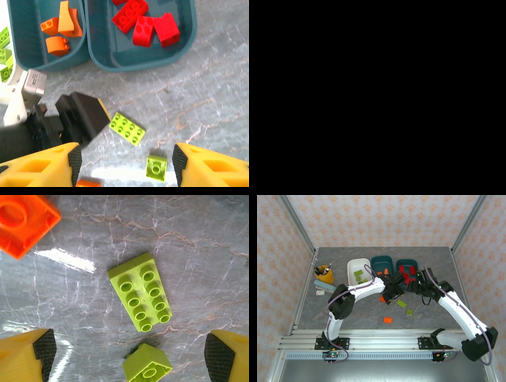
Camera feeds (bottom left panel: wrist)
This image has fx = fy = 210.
<question>What does the arm have to do, in the gripper's frame, to bring its fingertips to the big orange brick @ [4, 201]?
A) left 0.055 m, up 0.057 m, forward 0.022 m
B) right 0.055 m, down 0.057 m, forward 0.022 m
C) right 0.055 m, up 0.057 m, forward 0.022 m
D) left 0.055 m, down 0.057 m, forward 0.022 m</question>
<answer>A) left 0.055 m, up 0.057 m, forward 0.022 m</answer>
<question>In the hand cam, gripper up or down to aim squarely at the small green brick @ [147, 365]?
A) down
B) up</question>
<answer>A) down</answer>
<question>Looking at the image, how far left or right of the fingertips is the long green brick @ [139, 291]?</question>
<answer>Right 0.007 m.</answer>
<question>Find the left/right offset of the small green brick @ [147, 365] relative to the tips of the gripper.</question>
<answer>Right 0.015 m.</answer>
<question>Report the distance the long green brick @ [139, 291] lies ahead of the fingertips along the gripper's heading.
A) 0.012 m
B) 0.025 m
C) 0.053 m
D) 0.112 m</question>
<answer>C) 0.053 m</answer>
